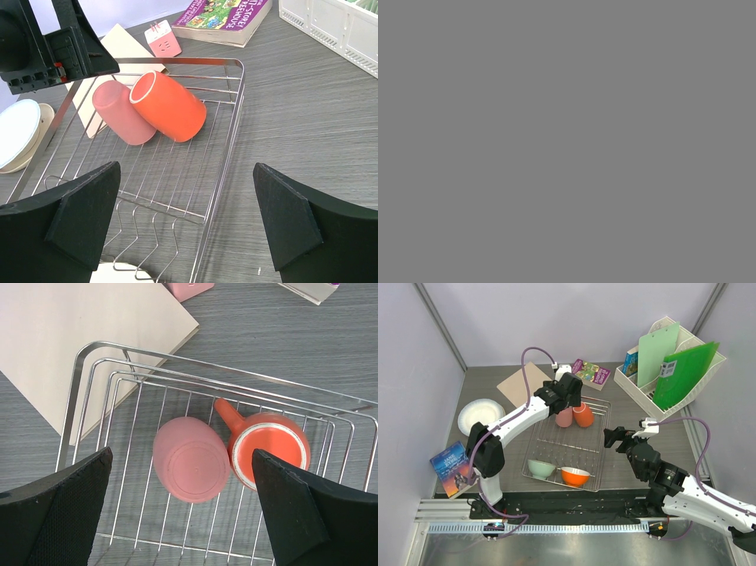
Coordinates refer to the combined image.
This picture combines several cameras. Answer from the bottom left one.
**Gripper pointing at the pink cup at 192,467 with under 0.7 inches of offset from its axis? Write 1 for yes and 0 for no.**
0

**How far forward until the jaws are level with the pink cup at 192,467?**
0.9 centimetres

